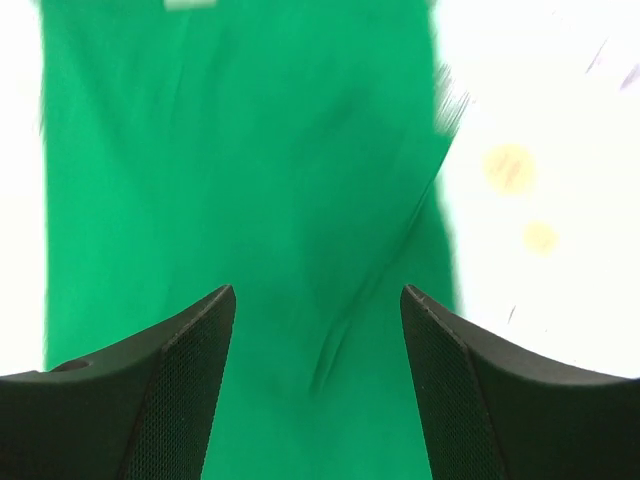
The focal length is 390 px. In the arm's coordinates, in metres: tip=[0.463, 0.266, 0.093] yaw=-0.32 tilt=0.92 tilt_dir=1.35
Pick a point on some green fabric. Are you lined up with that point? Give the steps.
Green fabric: at (243, 144)
Where the gripper would land if lowered vertically: (334, 283)
Offset right in the image: about -0.051 m
Offset up in the image: about 0.079 m
Image right, in the arm's axes = (cos(yaw), sin(yaw)) = (cos(-0.32), sin(-0.32)) = (0.949, -0.315)
Image up, in the arm's axes = (-sin(yaw), cos(yaw)) = (0.315, 0.949)
Move = offset right * image right + offset up * image up = -0.051 * (0.949, -0.315) + 0.079 * (0.315, 0.949) = (-0.024, 0.091) m
Target = tip + move = (0.463, 0.266) + (-0.024, 0.091) = (0.439, 0.357) m
Length of the move = sqrt((-0.024)^2 + 0.091^2) = 0.094 m
Lined up (within 0.02 m)? 0.094 >= 0.02, so no
